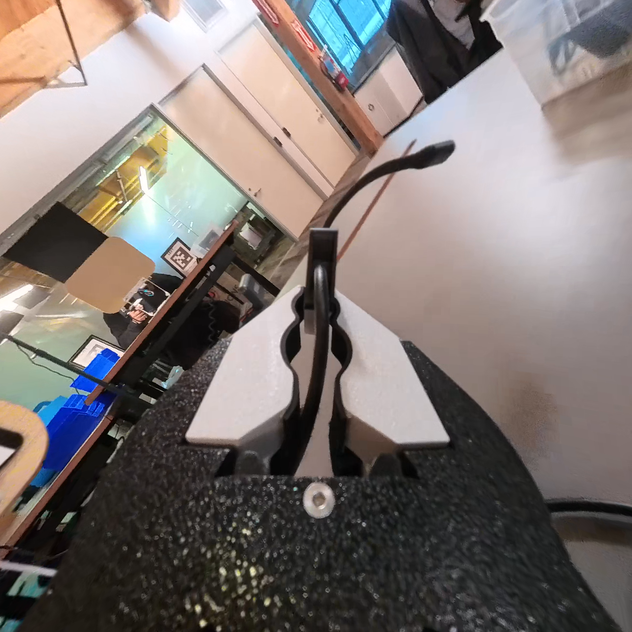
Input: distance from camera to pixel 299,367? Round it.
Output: I'd say 32 centimeters.
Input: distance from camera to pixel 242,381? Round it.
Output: I'd say 8 centimeters.
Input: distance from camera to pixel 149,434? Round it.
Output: I'd say 6 centimeters.
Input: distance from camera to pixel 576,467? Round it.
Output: I'd say 11 centimeters.
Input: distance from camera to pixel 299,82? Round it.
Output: I'd say 427 centimeters.
